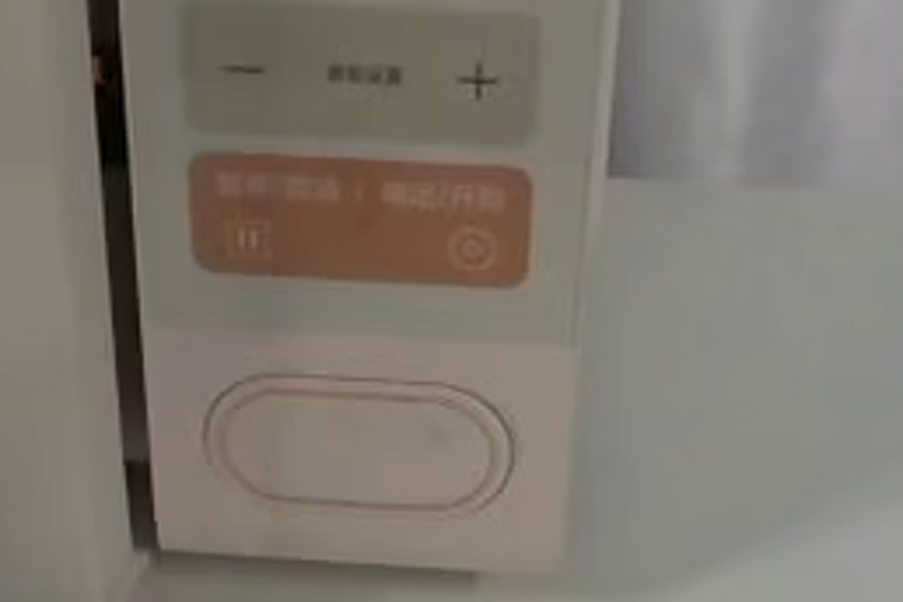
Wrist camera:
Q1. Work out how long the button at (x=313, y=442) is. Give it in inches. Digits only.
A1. 2.3

